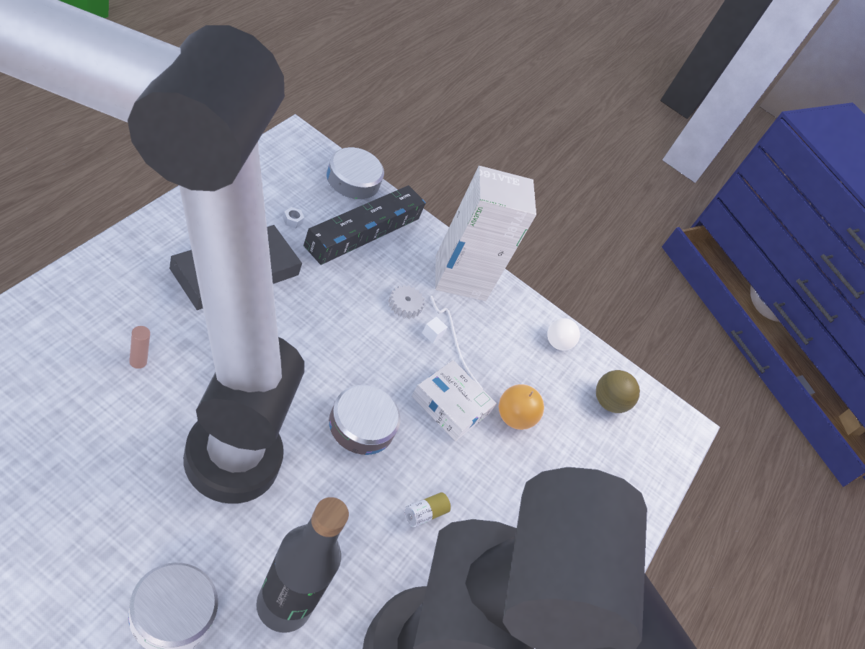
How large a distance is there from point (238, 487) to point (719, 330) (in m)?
1.87

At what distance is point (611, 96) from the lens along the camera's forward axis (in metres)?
3.06

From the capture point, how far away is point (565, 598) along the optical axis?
64.2 cm

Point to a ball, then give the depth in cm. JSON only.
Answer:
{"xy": [563, 334], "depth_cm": 124.3}

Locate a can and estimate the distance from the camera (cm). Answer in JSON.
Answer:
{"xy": [172, 607], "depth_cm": 85.9}

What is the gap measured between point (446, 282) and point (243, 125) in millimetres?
676

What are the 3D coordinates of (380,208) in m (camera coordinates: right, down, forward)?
(-0.077, -0.171, 1.280)

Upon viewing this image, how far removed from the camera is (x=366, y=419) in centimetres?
106.0

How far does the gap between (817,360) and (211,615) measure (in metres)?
1.96

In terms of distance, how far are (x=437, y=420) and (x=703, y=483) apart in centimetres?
123.8

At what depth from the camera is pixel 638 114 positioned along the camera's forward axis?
3.05 metres

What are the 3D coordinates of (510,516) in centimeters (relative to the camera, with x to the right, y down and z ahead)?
(9.7, 23.9, 108.3)

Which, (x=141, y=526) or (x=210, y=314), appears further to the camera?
(x=141, y=526)

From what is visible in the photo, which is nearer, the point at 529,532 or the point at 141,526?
the point at 529,532

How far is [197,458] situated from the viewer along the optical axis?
96.1 cm

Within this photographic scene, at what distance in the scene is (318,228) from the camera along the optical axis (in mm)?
1219

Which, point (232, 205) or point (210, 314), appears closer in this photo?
point (232, 205)

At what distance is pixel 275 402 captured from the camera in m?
0.86

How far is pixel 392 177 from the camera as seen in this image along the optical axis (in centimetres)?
245.3
